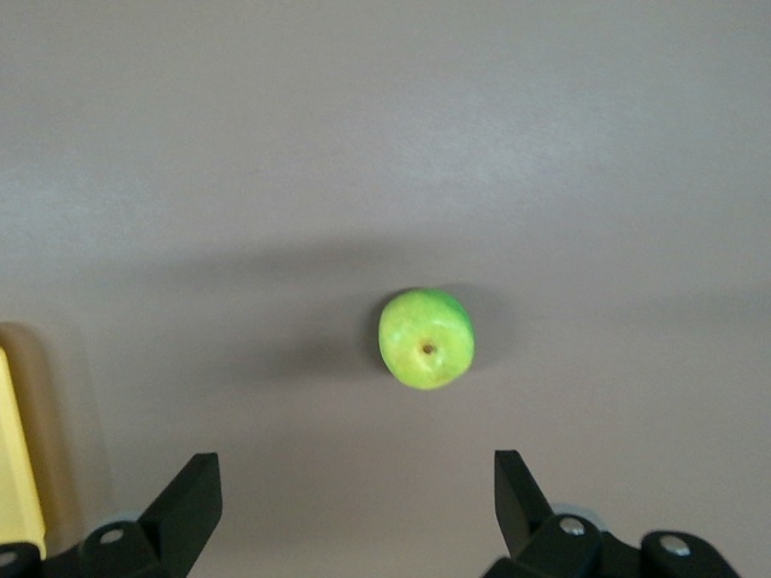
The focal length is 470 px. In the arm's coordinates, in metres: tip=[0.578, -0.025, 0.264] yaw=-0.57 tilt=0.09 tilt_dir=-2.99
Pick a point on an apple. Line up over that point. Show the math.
Apple: at (424, 330)
Where the gripper would land: (389, 320)
Error right in the image ≈ 0.027 m
Error up in the image ≈ -0.005 m
Image right, in the arm's axes = (cos(yaw), sin(yaw)) = (cos(-0.57), sin(-0.57)) = (0.842, -0.540)
Image up, in the arm's axes = (-sin(yaw), cos(yaw)) = (0.540, 0.842)
Move = error right × image right + error up × image up = 0.027 × (0.842, -0.540) + (-0.005) × (0.540, 0.842) = (0.020, -0.019) m
New position = tip + move = (0.578, -0.025) + (0.020, -0.019) = (0.598, -0.044) m
Length of the move = √(0.020² + (-0.019)²) = 0.028 m
Lined up to begin with (within 0.02 m)? 0.028 ≥ 0.02, so no
